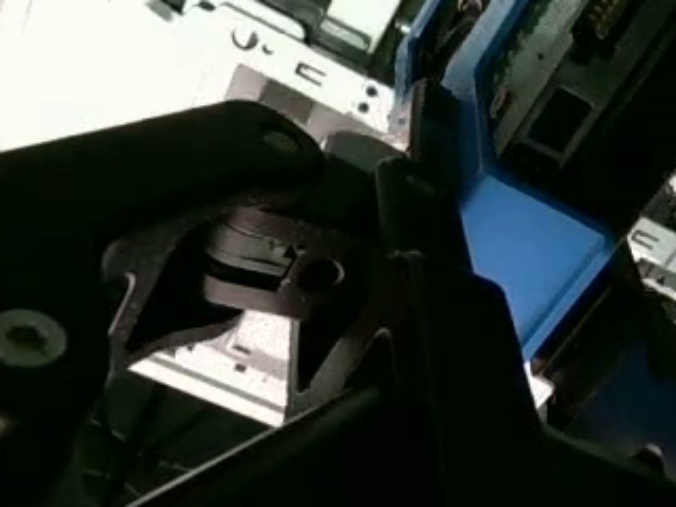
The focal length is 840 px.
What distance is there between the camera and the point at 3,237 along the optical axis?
80 millimetres

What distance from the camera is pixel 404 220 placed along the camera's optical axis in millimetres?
107

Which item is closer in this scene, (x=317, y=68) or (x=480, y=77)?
(x=480, y=77)

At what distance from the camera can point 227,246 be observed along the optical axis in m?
0.108

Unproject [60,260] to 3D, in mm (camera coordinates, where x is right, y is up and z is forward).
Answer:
(-25, -1, 80)

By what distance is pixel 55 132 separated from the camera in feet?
1.767

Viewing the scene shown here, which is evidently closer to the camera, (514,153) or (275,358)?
(514,153)

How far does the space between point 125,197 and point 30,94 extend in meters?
0.475

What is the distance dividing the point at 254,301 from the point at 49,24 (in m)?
0.443

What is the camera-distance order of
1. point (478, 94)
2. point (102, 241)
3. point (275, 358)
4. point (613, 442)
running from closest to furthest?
point (102, 241) → point (613, 442) → point (478, 94) → point (275, 358)

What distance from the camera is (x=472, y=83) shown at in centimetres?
15.4

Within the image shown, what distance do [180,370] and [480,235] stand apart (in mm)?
530

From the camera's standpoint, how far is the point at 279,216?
0.349ft

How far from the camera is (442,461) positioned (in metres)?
0.072

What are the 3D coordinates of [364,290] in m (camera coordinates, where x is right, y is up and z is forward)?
(0.004, -0.005, 0.114)

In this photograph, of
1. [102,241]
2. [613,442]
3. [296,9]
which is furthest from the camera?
[296,9]

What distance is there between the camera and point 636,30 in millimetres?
116

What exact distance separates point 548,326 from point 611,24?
1.90 inches

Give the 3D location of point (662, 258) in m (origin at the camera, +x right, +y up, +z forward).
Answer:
(0.134, -0.002, 0.332)

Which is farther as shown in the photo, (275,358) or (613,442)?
(275,358)

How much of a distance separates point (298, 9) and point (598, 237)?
0.207m

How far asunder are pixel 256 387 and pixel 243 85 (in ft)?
0.786

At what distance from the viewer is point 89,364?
73mm
